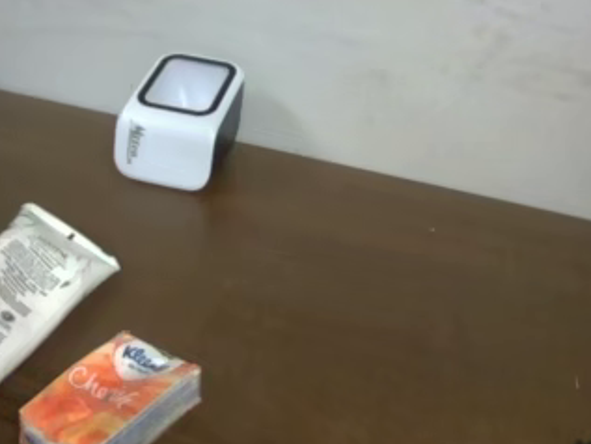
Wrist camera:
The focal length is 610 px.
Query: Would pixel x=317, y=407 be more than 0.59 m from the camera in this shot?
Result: No
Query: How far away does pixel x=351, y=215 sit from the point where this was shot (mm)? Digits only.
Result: 540
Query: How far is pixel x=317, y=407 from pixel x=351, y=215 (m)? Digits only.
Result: 0.235
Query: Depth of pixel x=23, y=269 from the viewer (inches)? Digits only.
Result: 13.8
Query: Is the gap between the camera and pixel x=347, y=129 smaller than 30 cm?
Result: No
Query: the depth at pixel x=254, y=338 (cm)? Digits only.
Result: 37.8
